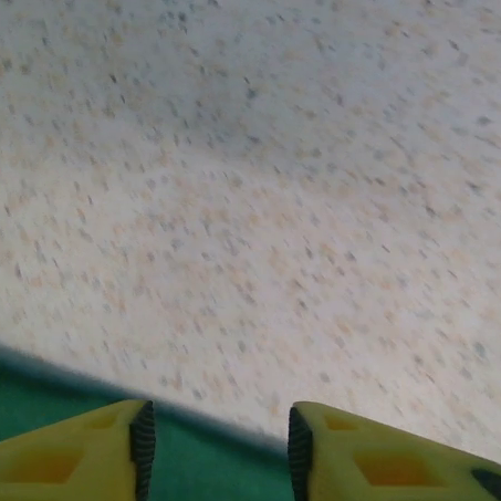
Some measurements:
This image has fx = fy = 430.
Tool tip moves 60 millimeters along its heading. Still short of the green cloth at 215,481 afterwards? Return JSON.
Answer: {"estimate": false}
